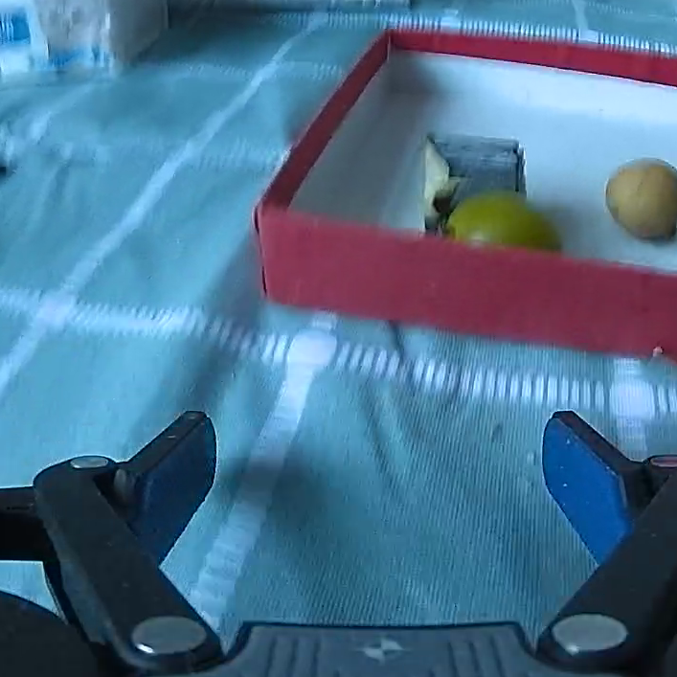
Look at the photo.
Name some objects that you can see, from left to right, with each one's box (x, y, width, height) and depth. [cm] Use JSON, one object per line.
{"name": "small black object", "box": [423, 134, 103, 100], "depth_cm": 22.0}
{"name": "green round fruit", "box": [444, 192, 117, 60], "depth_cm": 19.9}

